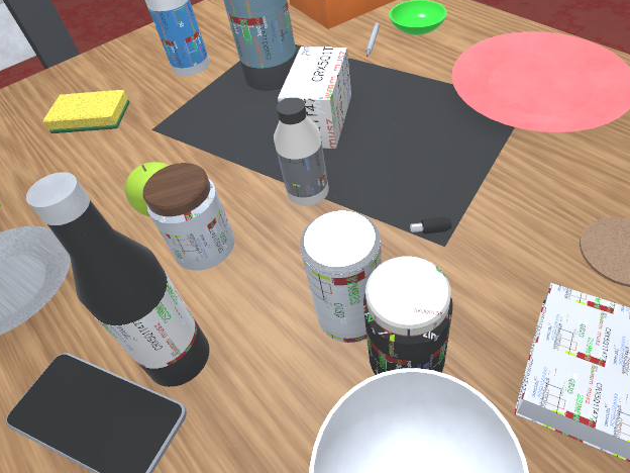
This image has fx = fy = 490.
farther of the sponge @ (87, 111) and the plate @ (1, 283):
The sponge
the plug @ (432, 225) vs the spot at pixel (350, 145) nearer camera:
The plug @ (432, 225)
the bottle @ (300, 154) distance from lens:
0.528 m
closest to lens, the spot at pixel (305, 146) or the spot at pixel (321, 37):
The spot at pixel (305, 146)
depth reading for the spot at pixel (102, 388):
0.471 m
line length the sponge @ (87, 111) to the plug @ (432, 225):
0.536 m
range to the spot at pixel (321, 177):
0.569 m
point-to-point distance the bottle @ (300, 154)–the spot at pixel (321, 37):
0.406 m
